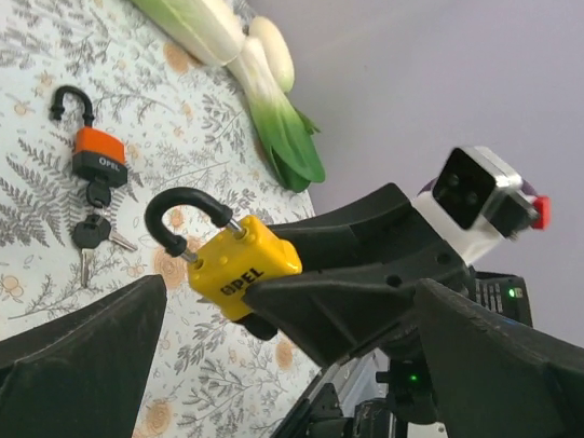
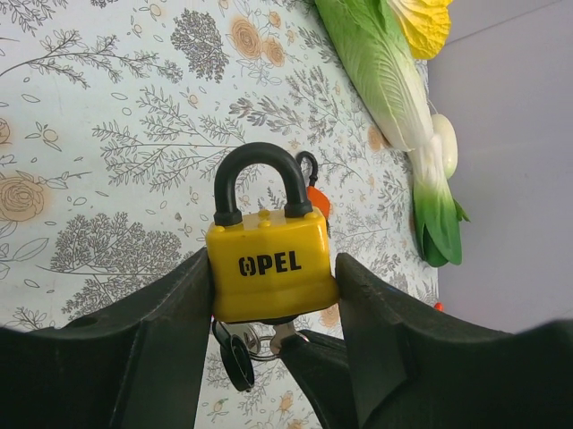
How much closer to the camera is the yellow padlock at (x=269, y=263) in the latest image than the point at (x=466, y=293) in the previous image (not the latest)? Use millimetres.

116 mm.

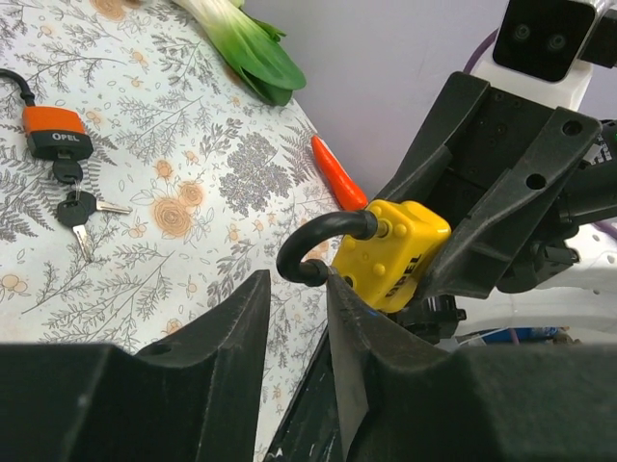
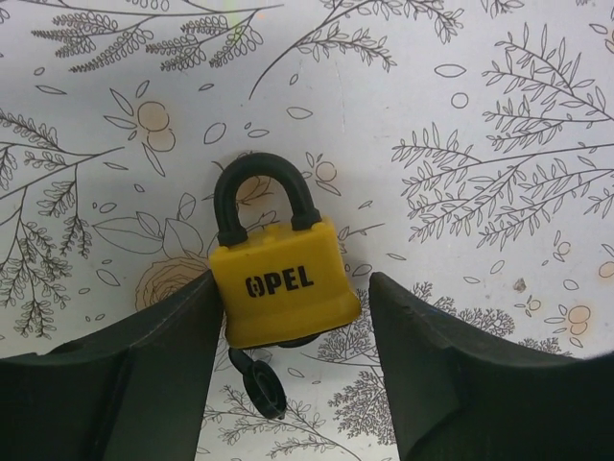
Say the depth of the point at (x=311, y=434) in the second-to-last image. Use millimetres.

Roughly 417 mm.

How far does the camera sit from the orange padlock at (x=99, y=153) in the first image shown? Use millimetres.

Roughly 364 mm.

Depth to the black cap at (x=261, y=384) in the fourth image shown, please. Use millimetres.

Roughly 143 mm.

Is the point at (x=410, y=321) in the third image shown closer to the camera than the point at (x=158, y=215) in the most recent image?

No.

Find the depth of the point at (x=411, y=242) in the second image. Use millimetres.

Roughly 610 mm.

